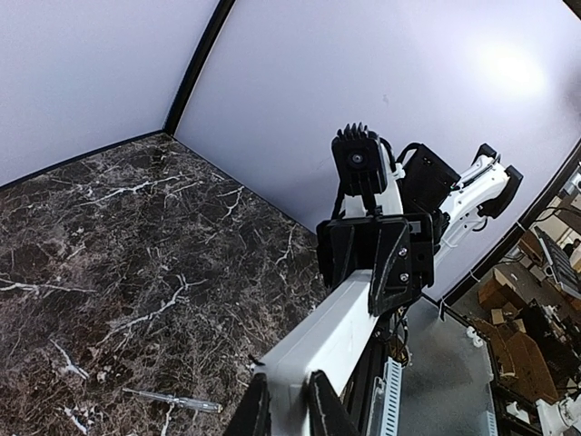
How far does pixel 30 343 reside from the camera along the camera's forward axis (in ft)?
0.918

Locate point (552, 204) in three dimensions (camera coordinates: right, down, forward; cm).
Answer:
(74.7, -4.0, 63.8)

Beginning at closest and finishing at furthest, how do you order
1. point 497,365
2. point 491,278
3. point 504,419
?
point 504,419
point 497,365
point 491,278

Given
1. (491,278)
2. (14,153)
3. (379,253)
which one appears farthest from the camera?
(491,278)

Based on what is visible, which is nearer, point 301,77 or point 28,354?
point 28,354

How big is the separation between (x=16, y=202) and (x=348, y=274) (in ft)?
1.810

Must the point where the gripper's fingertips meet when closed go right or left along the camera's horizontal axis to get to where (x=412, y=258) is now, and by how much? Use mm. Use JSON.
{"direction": "right", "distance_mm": 103}

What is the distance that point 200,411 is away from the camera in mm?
343

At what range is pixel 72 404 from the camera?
0.857 feet

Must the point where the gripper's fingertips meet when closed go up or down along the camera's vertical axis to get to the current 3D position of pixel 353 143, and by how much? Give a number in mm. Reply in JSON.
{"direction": "up", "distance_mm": 108}

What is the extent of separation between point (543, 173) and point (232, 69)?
2.947 feet

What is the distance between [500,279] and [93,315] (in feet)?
12.667

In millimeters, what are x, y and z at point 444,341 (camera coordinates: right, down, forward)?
(447, 339, 739)

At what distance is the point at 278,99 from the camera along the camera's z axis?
0.792 meters

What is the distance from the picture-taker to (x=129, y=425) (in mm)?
283

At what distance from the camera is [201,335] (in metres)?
0.439

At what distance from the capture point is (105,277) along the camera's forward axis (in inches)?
16.59

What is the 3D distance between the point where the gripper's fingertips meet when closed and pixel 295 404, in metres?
0.007

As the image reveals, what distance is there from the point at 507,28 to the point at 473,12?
0.094 meters

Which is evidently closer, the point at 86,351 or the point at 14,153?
the point at 86,351

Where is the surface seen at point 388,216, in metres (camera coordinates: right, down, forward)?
(0.089, -0.002, 0.251)

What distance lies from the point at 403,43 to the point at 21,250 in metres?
0.882

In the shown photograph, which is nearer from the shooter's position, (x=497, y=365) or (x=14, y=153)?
(x=14, y=153)

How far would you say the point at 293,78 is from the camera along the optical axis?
757mm

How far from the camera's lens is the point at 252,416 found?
0.220 ft

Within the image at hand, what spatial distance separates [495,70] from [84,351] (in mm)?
972

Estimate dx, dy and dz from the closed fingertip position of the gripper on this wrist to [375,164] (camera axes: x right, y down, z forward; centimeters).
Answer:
(6.5, -9.4, 12.7)
